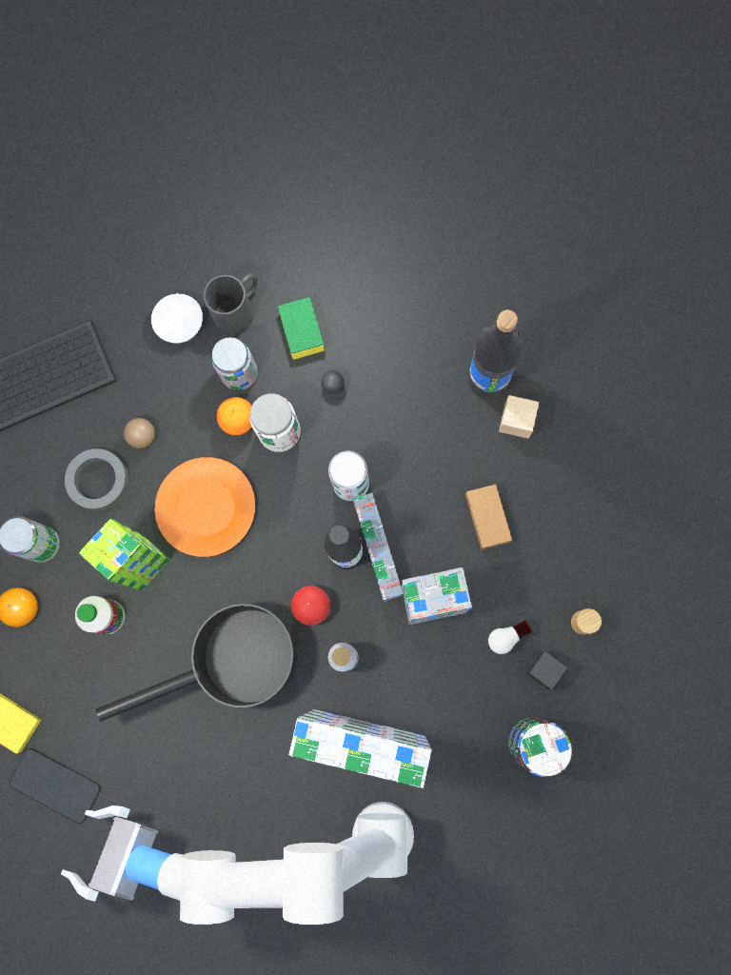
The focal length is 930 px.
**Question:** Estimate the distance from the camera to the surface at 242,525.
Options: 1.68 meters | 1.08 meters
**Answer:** 1.68 meters

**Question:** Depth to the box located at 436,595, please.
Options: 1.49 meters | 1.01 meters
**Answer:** 1.49 meters

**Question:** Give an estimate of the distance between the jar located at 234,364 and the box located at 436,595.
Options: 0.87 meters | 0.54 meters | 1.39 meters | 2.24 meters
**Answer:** 0.54 meters

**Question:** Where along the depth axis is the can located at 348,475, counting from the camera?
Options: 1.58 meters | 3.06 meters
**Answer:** 1.58 meters

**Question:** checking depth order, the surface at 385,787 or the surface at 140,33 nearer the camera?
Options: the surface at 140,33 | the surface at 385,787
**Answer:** the surface at 385,787

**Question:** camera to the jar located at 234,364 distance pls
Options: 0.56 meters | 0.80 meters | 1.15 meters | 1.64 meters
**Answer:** 1.64 meters

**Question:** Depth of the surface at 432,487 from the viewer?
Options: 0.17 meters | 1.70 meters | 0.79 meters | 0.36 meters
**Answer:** 1.70 meters

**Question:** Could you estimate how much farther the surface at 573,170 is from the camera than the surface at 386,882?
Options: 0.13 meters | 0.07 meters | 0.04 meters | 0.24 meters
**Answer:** 0.24 meters

